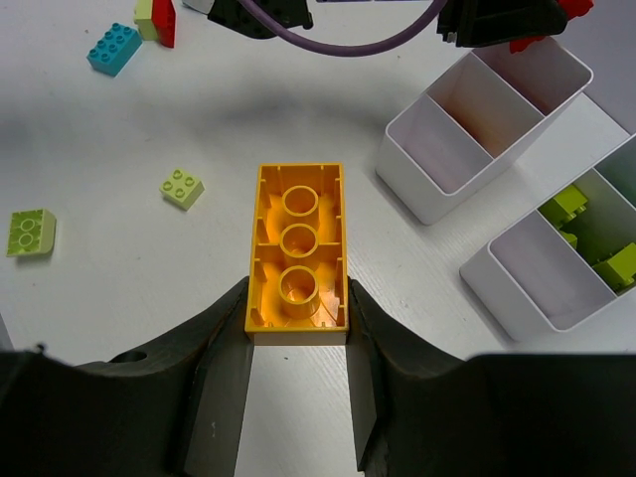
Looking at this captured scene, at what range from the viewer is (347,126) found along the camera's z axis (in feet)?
1.52

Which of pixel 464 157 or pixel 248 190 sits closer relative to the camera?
pixel 464 157

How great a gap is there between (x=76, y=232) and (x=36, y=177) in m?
0.09

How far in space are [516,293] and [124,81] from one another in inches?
19.57

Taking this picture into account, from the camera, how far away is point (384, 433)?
0.213 feet

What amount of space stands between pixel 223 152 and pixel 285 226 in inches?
12.80

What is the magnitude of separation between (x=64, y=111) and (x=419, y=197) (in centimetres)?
42.4

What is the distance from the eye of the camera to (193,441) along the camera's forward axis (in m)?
0.07

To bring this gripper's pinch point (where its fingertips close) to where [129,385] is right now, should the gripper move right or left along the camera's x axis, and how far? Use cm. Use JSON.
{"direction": "left", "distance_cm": 1.6}

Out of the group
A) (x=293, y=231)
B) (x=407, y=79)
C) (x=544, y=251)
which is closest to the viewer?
(x=293, y=231)

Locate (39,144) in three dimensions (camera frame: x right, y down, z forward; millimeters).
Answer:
(-319, -114, 440)

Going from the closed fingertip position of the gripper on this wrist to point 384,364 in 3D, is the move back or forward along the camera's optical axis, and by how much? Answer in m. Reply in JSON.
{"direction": "back", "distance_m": 0.077}

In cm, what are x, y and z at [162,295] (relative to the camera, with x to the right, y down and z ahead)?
(-15.3, 5.0, 38.2)

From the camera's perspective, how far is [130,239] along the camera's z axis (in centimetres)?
40.2

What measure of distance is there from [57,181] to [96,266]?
4.60 inches

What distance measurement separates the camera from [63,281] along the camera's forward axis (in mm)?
384

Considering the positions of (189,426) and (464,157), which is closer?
(189,426)

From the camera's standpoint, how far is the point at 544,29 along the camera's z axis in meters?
0.31

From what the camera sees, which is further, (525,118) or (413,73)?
(413,73)

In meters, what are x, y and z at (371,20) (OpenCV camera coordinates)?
(0.072, -0.306, 0.528)

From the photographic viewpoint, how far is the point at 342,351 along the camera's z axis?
368 mm

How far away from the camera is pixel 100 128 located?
1.478 ft

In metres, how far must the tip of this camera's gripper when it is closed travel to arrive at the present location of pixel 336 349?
0.24

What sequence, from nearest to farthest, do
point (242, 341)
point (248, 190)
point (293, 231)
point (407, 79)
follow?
point (242, 341)
point (293, 231)
point (248, 190)
point (407, 79)

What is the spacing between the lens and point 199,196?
0.42m

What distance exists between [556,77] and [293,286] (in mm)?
356

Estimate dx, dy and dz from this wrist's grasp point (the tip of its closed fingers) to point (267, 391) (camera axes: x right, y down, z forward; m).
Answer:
(-0.040, 0.117, 0.204)
